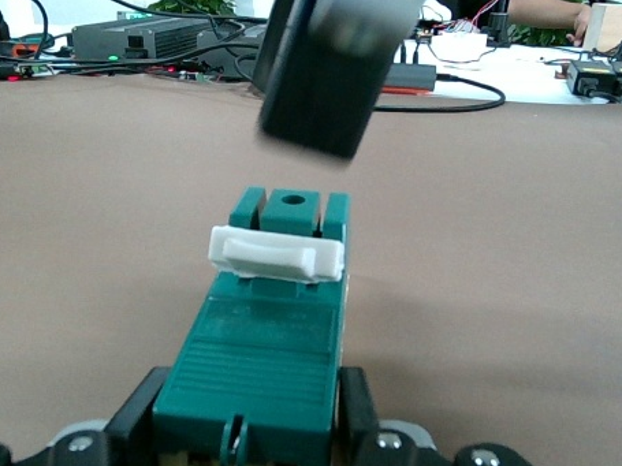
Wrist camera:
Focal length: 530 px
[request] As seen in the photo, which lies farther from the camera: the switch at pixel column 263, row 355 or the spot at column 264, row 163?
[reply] Probably the spot at column 264, row 163.
